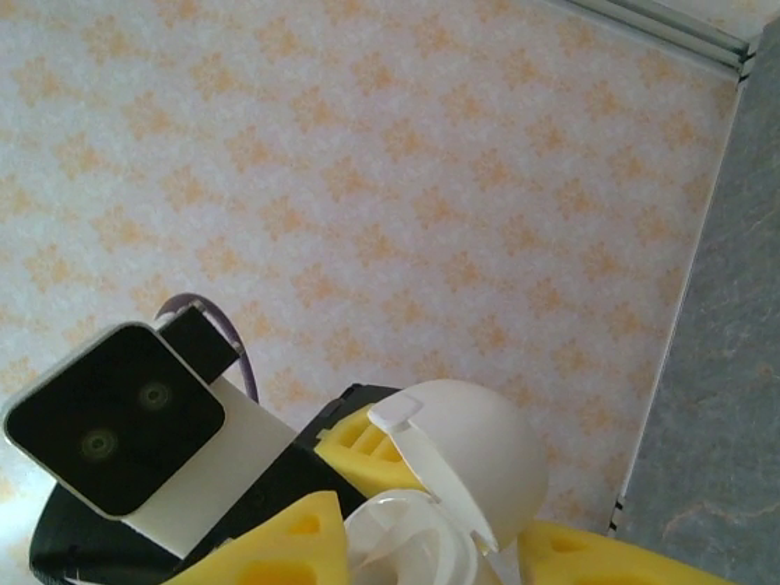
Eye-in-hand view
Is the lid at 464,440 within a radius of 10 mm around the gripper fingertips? No.
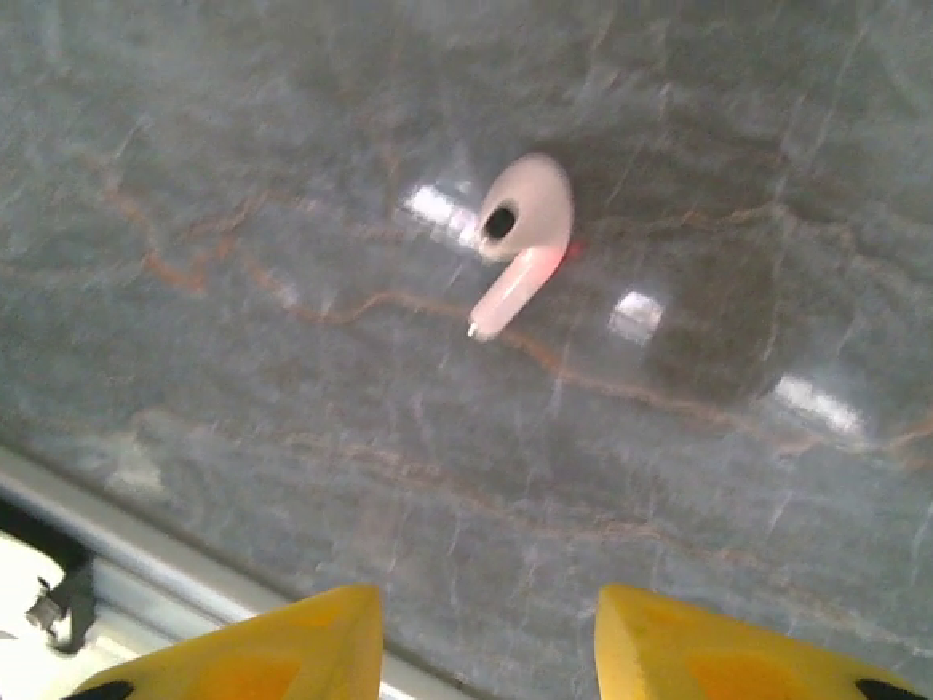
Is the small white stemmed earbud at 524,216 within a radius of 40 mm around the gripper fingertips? No.
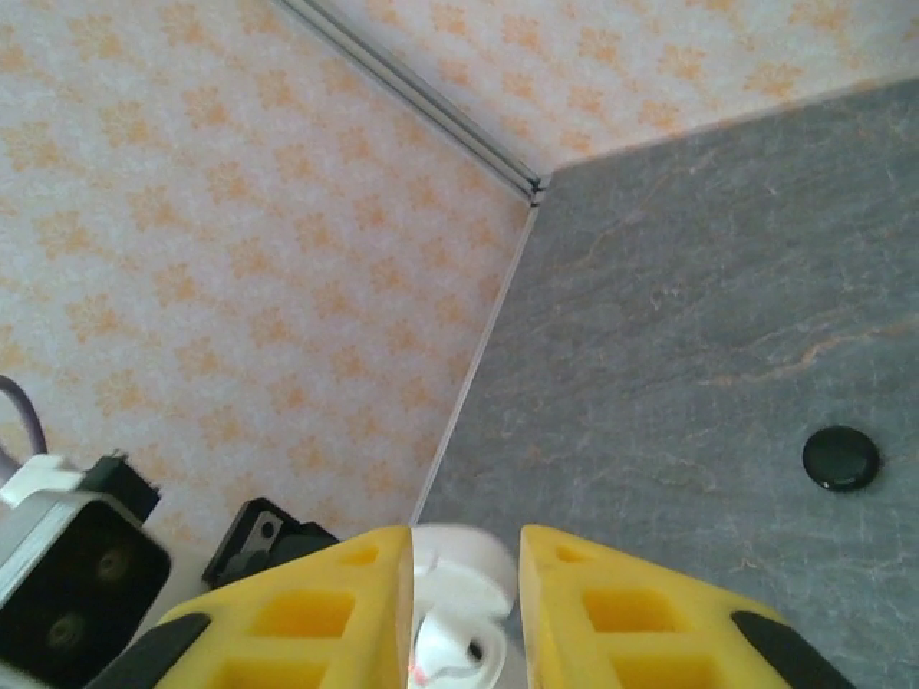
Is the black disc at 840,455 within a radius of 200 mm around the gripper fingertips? No.
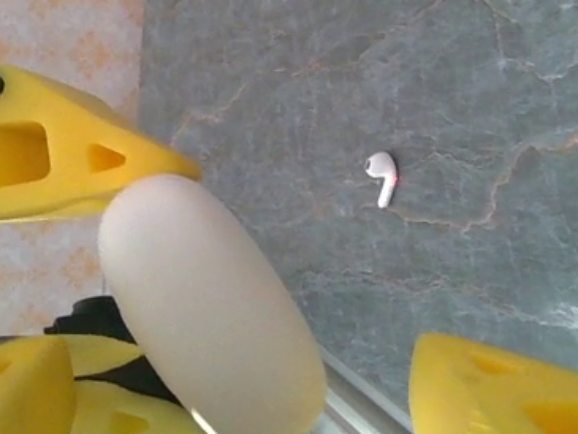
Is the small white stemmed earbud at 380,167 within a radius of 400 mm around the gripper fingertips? Yes.
